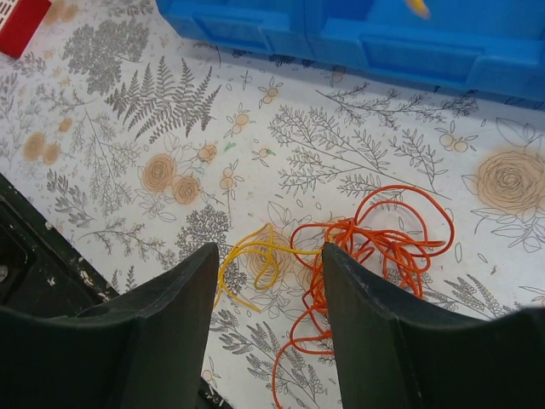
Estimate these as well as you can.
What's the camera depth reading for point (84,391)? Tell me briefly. Somewhere near 5.1 cm.
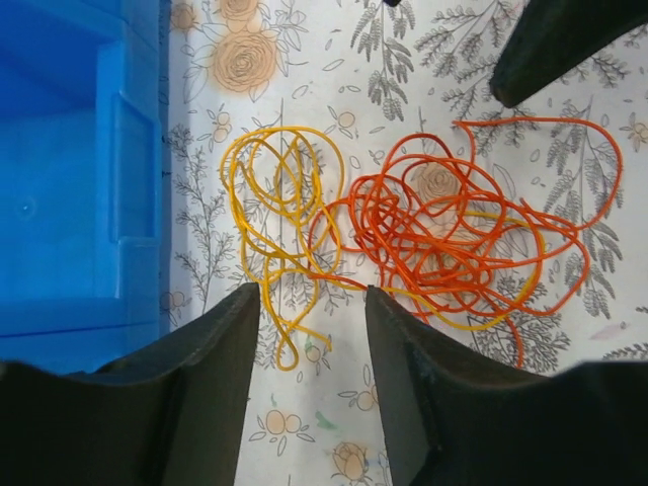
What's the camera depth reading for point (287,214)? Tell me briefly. Somewhere near 22.5 cm.
